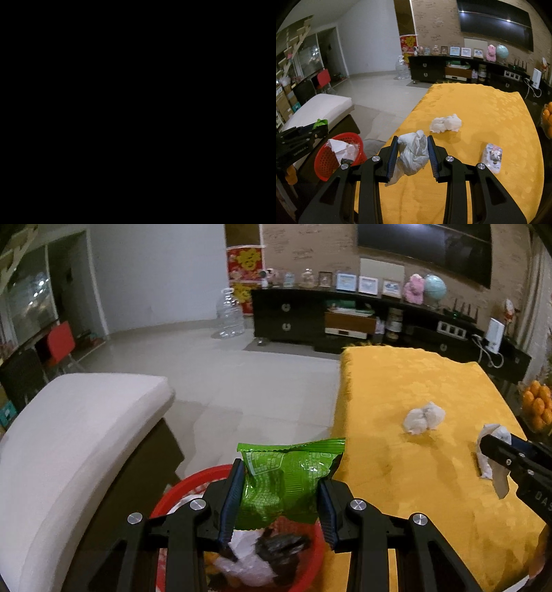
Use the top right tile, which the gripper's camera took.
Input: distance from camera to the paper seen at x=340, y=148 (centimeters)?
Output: Approximately 27.0 cm.
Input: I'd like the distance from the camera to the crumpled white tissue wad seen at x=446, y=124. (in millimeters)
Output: 278 mm.
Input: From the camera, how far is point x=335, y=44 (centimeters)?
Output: Point x=335, y=44 sits about 242.6 cm away.
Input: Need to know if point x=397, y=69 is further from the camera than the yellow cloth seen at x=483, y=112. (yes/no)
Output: yes
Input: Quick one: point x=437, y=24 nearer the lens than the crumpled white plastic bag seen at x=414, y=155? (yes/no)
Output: no
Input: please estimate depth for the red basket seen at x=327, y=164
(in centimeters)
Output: Roughly 27.1 cm from the viewpoint.
